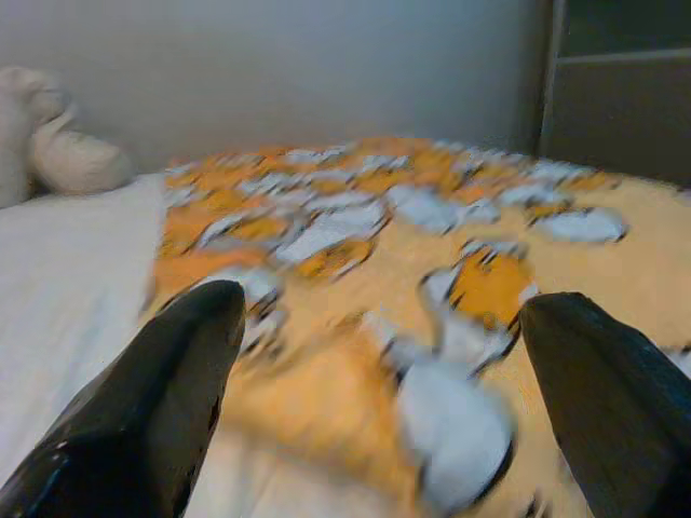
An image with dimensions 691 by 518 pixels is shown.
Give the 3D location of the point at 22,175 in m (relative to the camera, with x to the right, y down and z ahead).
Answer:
(-0.772, -0.196, 1.027)

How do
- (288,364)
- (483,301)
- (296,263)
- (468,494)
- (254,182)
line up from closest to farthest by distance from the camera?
(468,494) → (288,364) → (483,301) → (296,263) → (254,182)

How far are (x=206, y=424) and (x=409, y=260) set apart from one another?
1.598 ft

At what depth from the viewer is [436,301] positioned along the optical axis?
1.520 feet

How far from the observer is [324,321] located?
44.9 cm

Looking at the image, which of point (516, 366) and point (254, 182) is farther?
point (254, 182)

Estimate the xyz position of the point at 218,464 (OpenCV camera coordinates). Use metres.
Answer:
(-0.096, 0.153, 0.322)

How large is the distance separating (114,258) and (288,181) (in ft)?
1.322

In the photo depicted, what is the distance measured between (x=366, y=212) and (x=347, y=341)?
0.419m

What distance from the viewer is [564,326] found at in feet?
0.281

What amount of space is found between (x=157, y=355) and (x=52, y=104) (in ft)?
4.036

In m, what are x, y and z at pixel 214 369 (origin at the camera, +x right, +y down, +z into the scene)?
(-0.026, 0.021, 0.084)

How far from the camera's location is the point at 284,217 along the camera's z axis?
757 millimetres

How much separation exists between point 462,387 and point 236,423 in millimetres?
169

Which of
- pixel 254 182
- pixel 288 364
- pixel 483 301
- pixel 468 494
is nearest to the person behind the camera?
pixel 468 494

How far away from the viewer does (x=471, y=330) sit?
0.411 metres

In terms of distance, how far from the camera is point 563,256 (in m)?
0.547

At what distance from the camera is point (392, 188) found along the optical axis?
2.789ft

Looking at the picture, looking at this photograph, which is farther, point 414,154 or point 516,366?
point 414,154

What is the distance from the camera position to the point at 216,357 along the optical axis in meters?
0.086

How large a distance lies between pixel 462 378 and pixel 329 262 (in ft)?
0.953

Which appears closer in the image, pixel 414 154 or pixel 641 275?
pixel 641 275

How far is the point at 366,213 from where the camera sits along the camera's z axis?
0.738 meters
